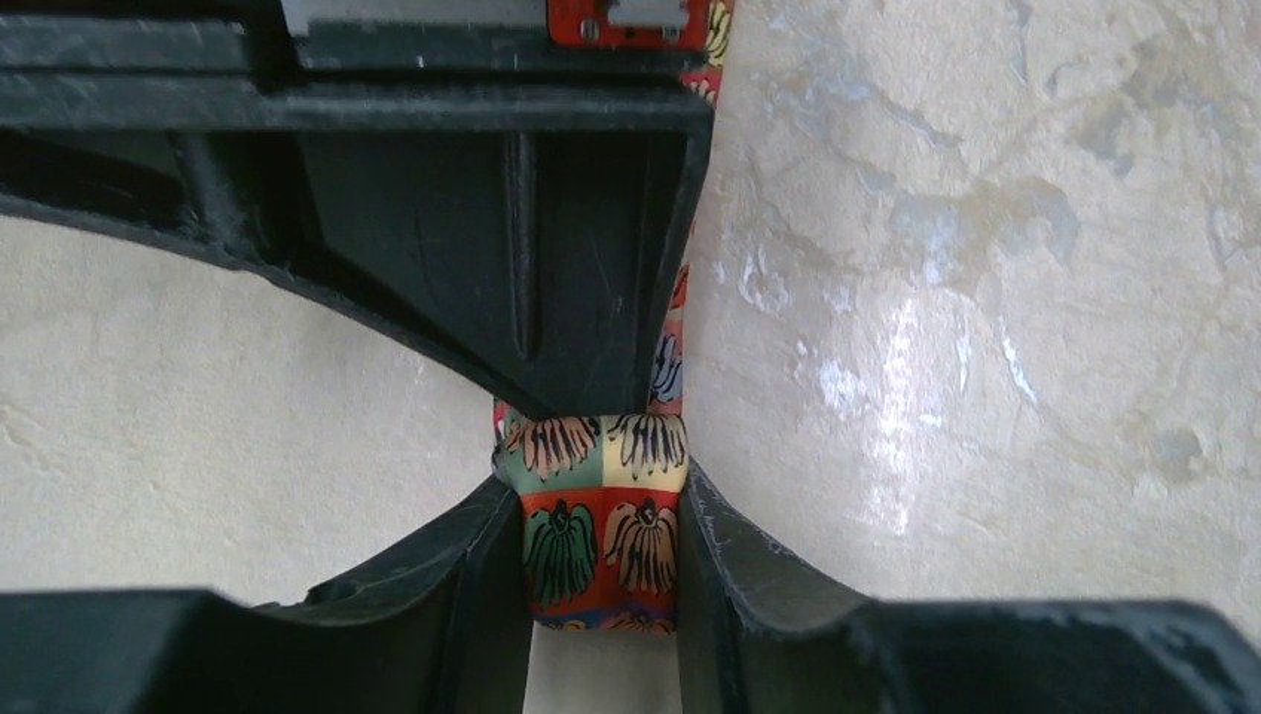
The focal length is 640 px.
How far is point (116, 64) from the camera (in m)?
0.062
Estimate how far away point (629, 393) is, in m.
0.118
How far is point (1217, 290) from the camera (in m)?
0.159
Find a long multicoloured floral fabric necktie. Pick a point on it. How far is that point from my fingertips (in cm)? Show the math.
Where the fingertips would meet: pixel (606, 465), depth ≈ 14.8 cm
Long multicoloured floral fabric necktie: pixel (592, 469), depth ≈ 12.0 cm
Ahead = object depth - fingertip depth = 12.0 - 14.8 = -2.8 cm
Right of the fingertips ≈ -0.1 cm
Down from the fingertips ≈ -0.4 cm
Distance = √(ahead² + right² + down²) = √((-2.8)² + (-0.1)² + (-0.4)²) = 2.8 cm
